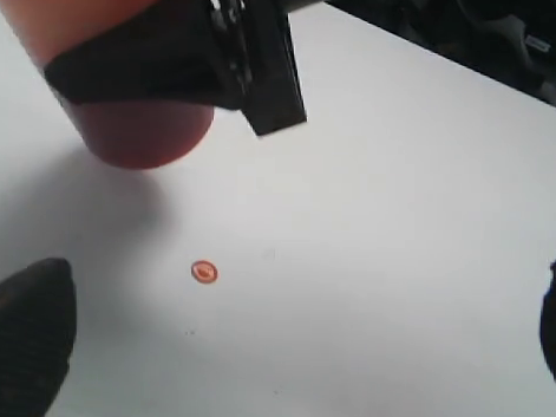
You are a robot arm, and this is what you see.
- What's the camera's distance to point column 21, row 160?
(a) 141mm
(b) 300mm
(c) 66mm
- b
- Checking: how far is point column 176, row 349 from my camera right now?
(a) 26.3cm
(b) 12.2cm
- a
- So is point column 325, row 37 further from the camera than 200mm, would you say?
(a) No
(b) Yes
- b
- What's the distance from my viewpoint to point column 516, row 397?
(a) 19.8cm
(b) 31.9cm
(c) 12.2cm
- b
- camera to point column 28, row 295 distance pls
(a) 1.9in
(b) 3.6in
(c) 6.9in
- b
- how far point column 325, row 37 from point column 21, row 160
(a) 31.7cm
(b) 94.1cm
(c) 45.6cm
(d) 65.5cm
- a
